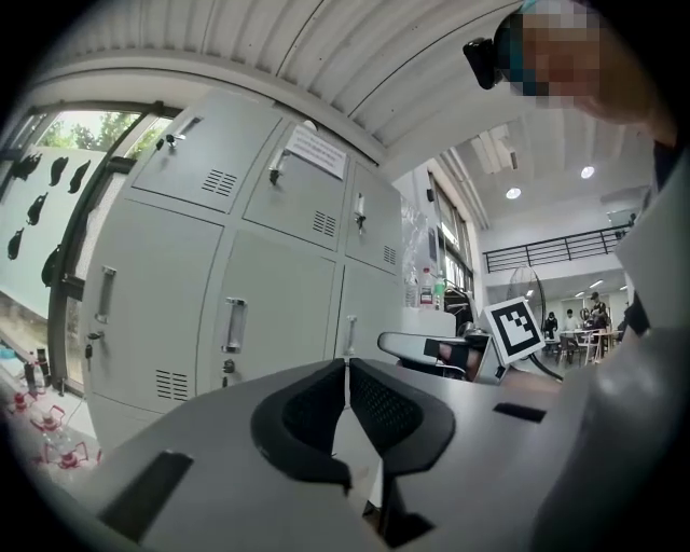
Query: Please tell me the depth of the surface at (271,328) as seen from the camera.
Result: 13.2 inches
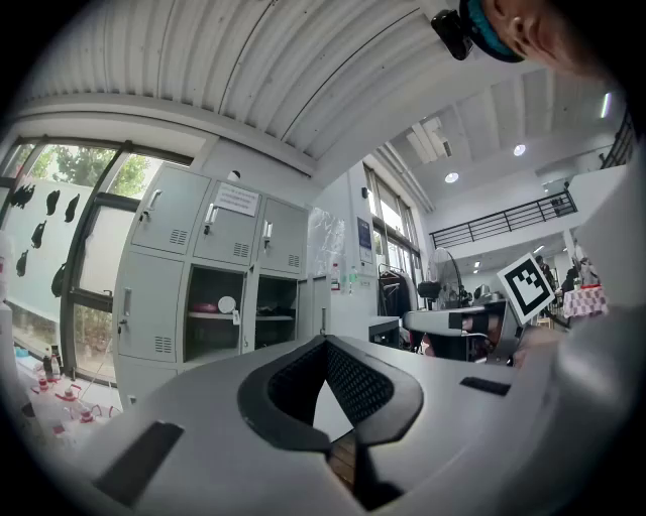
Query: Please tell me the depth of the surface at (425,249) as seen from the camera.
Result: 184.3 inches
